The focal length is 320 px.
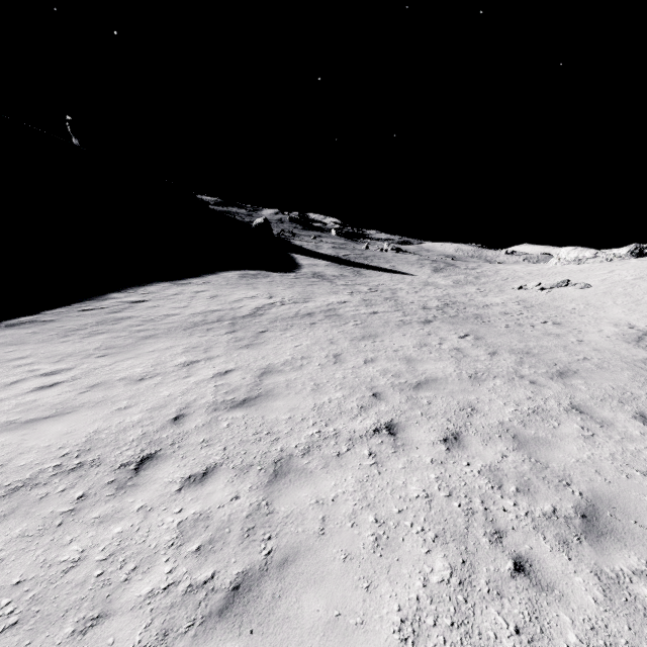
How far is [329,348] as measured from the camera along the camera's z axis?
34.7ft

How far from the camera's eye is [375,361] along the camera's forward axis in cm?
945

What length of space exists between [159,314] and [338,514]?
13.7 metres

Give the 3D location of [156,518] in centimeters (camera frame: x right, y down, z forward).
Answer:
(-212, 246, 410)

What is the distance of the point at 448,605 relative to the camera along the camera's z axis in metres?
2.99

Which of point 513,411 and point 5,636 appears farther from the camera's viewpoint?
point 513,411

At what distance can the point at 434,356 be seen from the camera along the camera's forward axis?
998cm

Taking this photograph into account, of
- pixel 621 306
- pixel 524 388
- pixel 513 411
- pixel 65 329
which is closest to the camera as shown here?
pixel 513 411

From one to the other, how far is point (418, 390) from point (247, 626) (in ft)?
18.4

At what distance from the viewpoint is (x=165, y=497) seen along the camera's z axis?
443 centimetres

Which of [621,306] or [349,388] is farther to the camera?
[621,306]

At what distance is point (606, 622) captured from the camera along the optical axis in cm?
284

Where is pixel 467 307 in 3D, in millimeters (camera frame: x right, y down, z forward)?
(8802, -957, 19766)

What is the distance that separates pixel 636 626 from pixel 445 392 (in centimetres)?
477

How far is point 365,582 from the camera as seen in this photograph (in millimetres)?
3217

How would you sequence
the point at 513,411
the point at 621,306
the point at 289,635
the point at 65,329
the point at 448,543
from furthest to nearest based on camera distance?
1. the point at 621,306
2. the point at 65,329
3. the point at 513,411
4. the point at 448,543
5. the point at 289,635

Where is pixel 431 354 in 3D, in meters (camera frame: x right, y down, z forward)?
(3.39, 0.97, 10.17)

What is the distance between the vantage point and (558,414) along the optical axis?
21.4 feet

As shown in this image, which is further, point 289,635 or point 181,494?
point 181,494

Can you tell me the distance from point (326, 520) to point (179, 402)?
14.8ft

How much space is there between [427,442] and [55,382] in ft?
29.5

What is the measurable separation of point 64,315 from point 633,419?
1912 centimetres

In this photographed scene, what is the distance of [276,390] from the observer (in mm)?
7602
